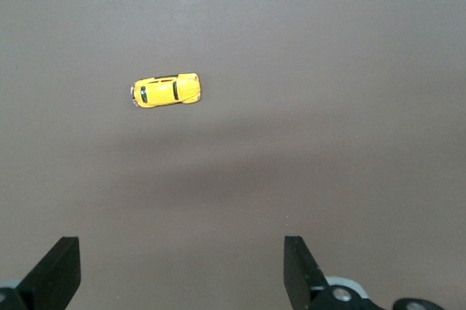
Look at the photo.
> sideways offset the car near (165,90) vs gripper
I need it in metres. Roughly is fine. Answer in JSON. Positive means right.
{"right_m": -0.05}
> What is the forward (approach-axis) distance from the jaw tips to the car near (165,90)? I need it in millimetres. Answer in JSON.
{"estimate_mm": 378}
